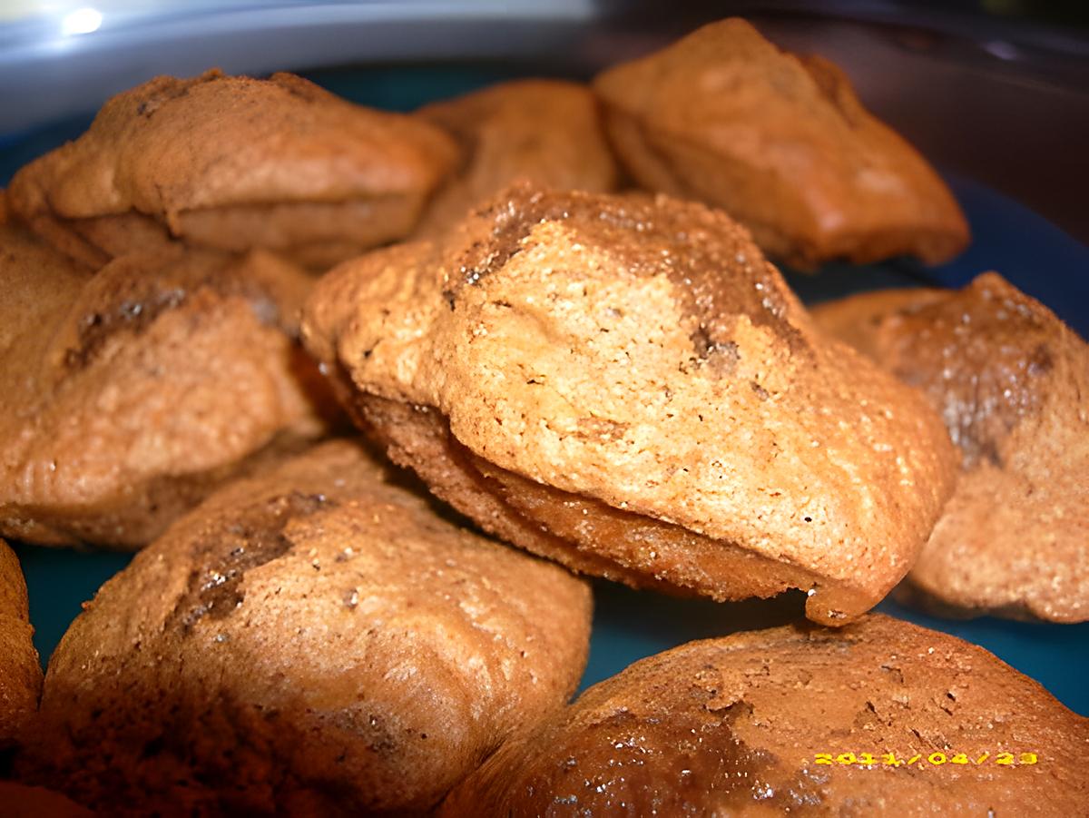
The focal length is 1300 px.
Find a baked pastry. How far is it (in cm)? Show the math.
Location: (635, 399)
Endpoints: (325, 279), (935, 518)
Size in the image = √((935 − 325)² + (518 − 279)²) = 655 px
Actual size ≈ 7.0 cm
Depth = focal length × actual size / size in the image = 1300 × 7.0 / 655 = 13.9 cm
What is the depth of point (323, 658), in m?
0.14
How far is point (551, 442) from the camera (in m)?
0.13
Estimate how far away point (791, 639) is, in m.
0.15
